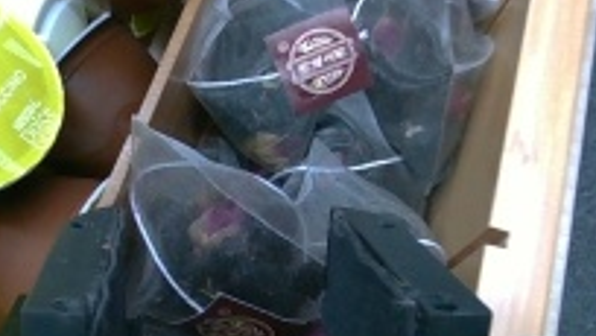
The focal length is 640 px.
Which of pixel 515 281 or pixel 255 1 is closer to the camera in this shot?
pixel 515 281

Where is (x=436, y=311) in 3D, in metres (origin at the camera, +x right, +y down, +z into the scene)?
(0.015, 0.016, 0.072)

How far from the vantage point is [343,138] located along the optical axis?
15.8 cm

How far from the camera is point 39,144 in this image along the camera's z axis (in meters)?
0.121

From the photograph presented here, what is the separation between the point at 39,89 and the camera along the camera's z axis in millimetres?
127

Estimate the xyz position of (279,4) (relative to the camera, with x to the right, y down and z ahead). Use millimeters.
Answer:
(-5, -39, 156)

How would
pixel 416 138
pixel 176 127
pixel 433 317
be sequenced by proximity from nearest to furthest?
pixel 433 317 < pixel 176 127 < pixel 416 138

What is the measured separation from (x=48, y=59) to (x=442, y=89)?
8.9cm

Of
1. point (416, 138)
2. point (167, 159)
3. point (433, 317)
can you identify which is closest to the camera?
point (433, 317)

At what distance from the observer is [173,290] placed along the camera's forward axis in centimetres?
11.8

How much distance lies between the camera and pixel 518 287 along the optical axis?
0.406ft

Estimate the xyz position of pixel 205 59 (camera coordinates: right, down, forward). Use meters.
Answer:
(-0.021, -0.024, 0.145)

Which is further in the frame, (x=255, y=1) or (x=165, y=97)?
(x=255, y=1)

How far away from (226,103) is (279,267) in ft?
0.145

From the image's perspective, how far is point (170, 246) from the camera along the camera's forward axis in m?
0.119

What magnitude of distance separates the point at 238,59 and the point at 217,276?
0.054 meters

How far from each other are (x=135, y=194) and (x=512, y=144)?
0.245 ft

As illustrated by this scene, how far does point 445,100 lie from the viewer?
155 mm

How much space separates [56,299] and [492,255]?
0.085 meters

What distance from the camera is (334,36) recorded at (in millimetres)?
156

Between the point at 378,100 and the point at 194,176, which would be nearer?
the point at 194,176

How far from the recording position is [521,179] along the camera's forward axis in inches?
5.24

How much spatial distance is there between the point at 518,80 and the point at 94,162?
9.3cm
